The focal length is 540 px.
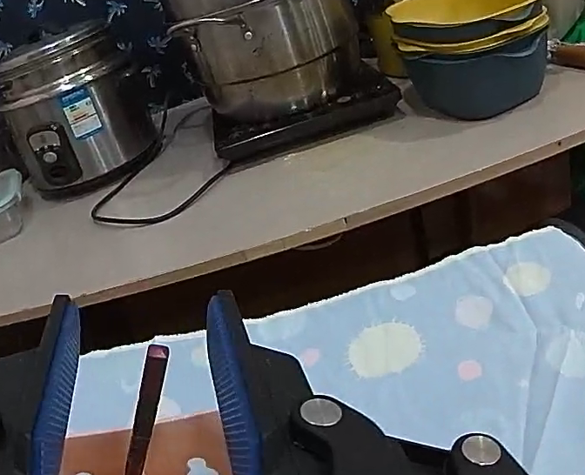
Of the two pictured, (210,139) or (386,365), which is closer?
(386,365)

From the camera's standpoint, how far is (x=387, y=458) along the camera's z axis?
76 millimetres

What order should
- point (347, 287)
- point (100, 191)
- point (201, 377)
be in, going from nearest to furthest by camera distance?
point (201, 377)
point (347, 287)
point (100, 191)

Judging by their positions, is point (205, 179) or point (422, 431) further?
point (205, 179)

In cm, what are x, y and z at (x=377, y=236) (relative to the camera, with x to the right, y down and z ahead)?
(11.6, 0.0, 72.8)

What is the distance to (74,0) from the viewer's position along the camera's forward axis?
0.941 metres

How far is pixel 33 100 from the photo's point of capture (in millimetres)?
760

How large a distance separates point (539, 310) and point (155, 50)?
904 mm

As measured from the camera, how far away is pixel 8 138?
0.982m

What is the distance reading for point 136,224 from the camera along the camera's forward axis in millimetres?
702

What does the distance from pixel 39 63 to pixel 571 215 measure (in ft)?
2.885

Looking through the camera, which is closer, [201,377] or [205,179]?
[201,377]

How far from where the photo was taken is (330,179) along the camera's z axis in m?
0.667

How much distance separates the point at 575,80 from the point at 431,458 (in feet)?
2.591

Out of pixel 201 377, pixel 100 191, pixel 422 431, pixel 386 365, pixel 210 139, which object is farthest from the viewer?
pixel 210 139

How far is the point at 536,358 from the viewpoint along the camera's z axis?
38.1cm

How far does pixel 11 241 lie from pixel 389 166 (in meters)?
0.580

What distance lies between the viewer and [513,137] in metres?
0.626

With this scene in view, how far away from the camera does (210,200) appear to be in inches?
27.87

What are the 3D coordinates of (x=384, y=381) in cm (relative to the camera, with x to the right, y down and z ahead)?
(7.5, 11.0, 40.6)

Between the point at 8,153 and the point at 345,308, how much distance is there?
0.811 meters

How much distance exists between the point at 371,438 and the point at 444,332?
37.7 cm

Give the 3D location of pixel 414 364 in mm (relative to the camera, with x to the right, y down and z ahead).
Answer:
(100, 99, 415)
